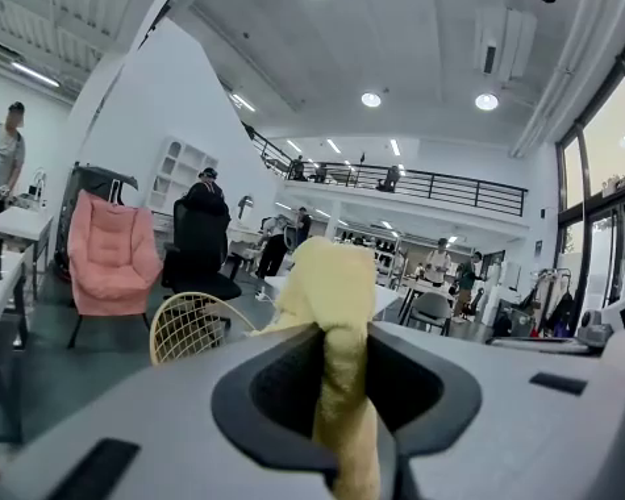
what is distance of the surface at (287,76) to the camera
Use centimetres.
497.4 centimetres
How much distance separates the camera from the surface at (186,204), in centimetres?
150.0 centimetres
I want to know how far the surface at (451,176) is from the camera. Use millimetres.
4457 millimetres
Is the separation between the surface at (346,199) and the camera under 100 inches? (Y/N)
N
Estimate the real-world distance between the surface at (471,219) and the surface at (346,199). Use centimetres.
363.7 centimetres
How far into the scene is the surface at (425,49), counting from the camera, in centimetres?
275.5 centimetres
